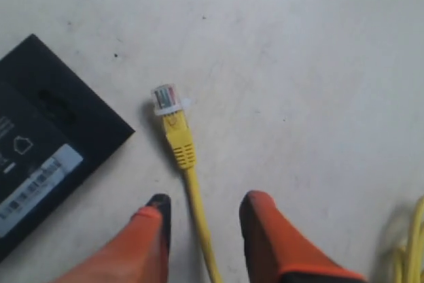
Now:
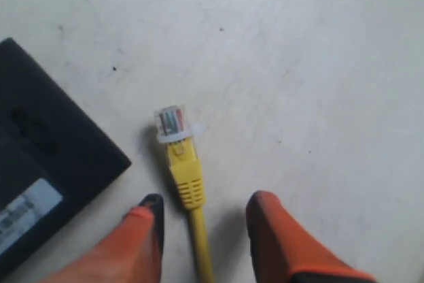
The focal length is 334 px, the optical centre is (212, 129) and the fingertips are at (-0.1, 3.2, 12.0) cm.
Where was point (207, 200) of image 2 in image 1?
[199, 161]
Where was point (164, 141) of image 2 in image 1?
[159, 114]
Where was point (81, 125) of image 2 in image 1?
[93, 102]
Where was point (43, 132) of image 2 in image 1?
[64, 108]
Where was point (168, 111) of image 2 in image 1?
[162, 89]
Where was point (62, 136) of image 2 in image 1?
[79, 111]
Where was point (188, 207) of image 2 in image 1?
[183, 167]
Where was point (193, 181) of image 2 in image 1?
[186, 146]
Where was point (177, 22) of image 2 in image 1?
[165, 13]
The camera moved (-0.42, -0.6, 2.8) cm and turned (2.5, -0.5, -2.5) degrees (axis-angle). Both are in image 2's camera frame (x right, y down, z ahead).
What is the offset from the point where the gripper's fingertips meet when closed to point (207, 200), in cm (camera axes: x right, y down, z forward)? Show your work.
In image 1: (199, 161)
Lens distortion: small
Corrected for the turn = (199, 161) rotated by (-2.5, 0.5, 2.5) degrees = (200, 175)
Parallax in y = 175 - 200 = -25 px
Pixels from centre = 175 - 129 = 46 px
Depth = (focal length × move down - pixels from centre × move ahead) / parallax = (334 × (-0.6) - 46 × 2.8) / (-25) = (-200.4 - 128.8) / (-25) = -329.2 / (-25) = 13.2 cm
Right of the camera = (x - centre x) × depth / focal length = (207 - 212) × 13.2 / 334 = -0.2 cm
Down from the camera = (y - centre y) × depth / focal length = (200 - 129) × 13.2 / 334 = 2.8 cm
From the fingertips = (right, down, depth) - fingertips = (-0.2, 2.8, 13.2) - (-0.1, 3.2, 12.0) = (-0.1, -0.4, 1.2) cm
Would the fingertips close on that exact spot? maybe
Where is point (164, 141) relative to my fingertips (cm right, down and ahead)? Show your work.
In image 1: (159, 114)
Lens distortion: small
Corrected for the turn = (159, 114) rotated by (-2.5, 0.5, 2.5) degrees = (162, 126)
Parallax in y = 126 - 141 = -15 px
Pixels from centre = 126 - 129 = -3 px
Depth = (focal length × move down - pixels from centre × move ahead) / parallax = (334 × (-0.6) - (-3) × 2.8) / (-15) = (-200.4 - (-8.4)) / (-15) = -192 / (-15) = 12.8 cm
Right of the camera = (x - centre x) × depth / focal length = (164 - 212) × 12.8 / 334 = -1.8 cm
Down from the camera = (y - centre y) × depth / focal length = (141 - 129) × 12.8 / 334 = 0.5 cm
From the fingertips = (right, down, depth) - fingertips = (-1.8, 0.5, 12.8) - (-0.1, 3.2, 12.0) = (-1.7, -2.7, 0.8) cm
Would the fingertips close on that exact spot? no
